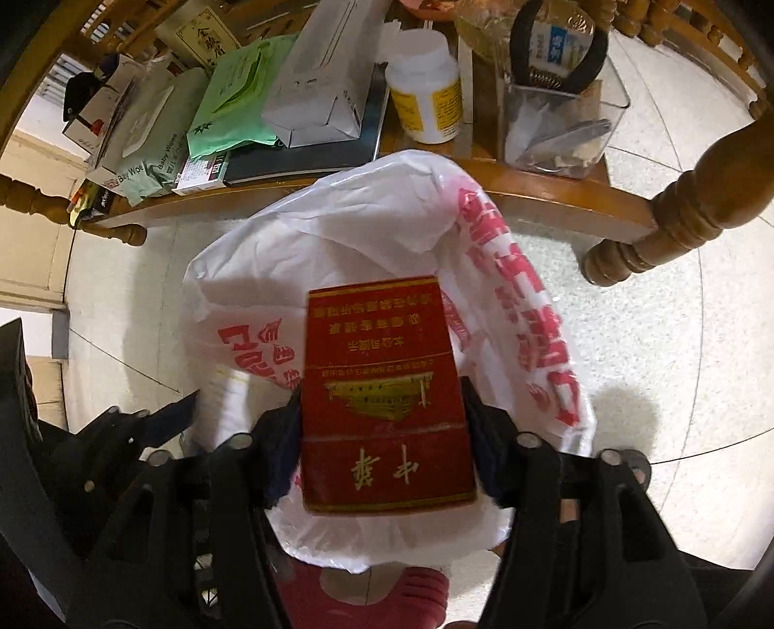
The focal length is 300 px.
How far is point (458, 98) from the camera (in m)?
0.159
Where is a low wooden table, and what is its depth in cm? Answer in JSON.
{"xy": [532, 194], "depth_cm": 18.2}
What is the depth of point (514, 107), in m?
0.130
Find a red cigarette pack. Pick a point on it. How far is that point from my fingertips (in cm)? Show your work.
Where the fingertips would meet: pixel (389, 393), depth ≈ 12.9 cm
Red cigarette pack: pixel (385, 392), depth ≈ 9.7 cm
Forward = object depth - fingertip depth = 9.7 - 12.9 = -3.2 cm
Right of the fingertips ≈ -0.2 cm
Down from the fingertips ≈ -0.9 cm
Total distance = sqrt(forward^2 + right^2 + down^2) = sqrt((-3.2)^2 + (-0.2)^2 + (-0.9)^2) = 3.3 cm
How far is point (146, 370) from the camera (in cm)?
49.1
